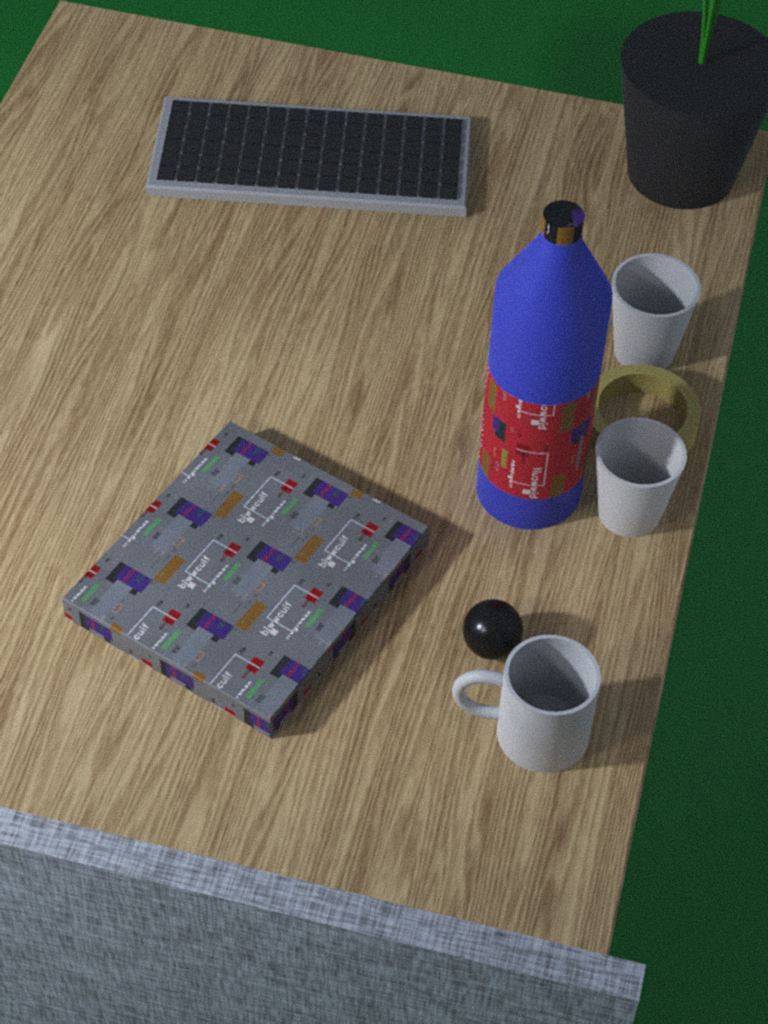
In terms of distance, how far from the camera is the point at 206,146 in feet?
6.19

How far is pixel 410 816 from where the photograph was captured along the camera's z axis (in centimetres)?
146.3

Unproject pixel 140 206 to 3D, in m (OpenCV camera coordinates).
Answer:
(-0.228, -0.286, 1.858)

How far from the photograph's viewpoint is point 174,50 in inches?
78.72

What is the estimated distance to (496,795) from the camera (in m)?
1.48

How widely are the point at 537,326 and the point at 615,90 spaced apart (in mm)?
1658

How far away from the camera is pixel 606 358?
1.75 m

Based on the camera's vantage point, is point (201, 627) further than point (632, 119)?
No

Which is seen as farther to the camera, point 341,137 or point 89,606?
point 341,137

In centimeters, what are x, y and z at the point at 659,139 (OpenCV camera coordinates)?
(25.0, -33.8, 180.1)

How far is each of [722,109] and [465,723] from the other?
0.62 metres

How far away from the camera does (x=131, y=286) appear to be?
1.79 meters

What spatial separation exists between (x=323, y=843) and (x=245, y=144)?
0.74 meters

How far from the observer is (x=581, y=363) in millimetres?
1482

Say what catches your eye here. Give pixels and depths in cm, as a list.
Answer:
- cup [652,295]: 174.4 cm
- keyboard [311,157]: 188.0 cm

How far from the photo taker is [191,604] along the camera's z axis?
1544 mm

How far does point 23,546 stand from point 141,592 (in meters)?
0.12

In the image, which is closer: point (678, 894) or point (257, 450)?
point (257, 450)
